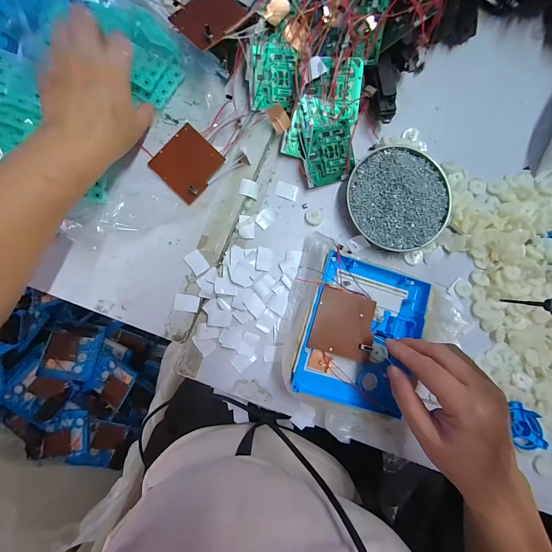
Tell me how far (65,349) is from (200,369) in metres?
0.698

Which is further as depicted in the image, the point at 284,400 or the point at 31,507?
the point at 31,507

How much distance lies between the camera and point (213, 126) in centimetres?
33.1

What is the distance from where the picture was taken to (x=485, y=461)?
7.92 inches

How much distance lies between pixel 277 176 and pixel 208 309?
0.197 m

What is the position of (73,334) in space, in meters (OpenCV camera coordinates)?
(-0.608, 0.176, 0.789)

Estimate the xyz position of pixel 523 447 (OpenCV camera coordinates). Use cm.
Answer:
(31.6, 21.9, 33.6)

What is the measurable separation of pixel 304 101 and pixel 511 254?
33.4cm

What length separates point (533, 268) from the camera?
346 millimetres

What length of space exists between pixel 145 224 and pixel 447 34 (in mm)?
478

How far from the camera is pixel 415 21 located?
0.991 feet

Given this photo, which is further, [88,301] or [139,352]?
[139,352]

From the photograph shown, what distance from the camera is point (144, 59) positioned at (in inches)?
12.43

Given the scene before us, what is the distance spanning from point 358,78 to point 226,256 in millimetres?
277

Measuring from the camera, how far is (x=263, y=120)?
34.2cm

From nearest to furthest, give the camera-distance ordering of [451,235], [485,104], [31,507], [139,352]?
[451,235]
[485,104]
[31,507]
[139,352]

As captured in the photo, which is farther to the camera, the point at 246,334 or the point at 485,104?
the point at 485,104

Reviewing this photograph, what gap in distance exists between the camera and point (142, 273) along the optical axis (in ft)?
1.055

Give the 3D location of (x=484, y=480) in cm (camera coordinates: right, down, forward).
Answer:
(16.2, 15.9, 20.5)

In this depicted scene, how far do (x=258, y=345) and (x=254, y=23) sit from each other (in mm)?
382

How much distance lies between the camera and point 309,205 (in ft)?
1.155

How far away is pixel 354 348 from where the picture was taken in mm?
307

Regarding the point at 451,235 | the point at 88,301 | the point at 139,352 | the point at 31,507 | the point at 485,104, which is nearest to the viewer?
the point at 88,301
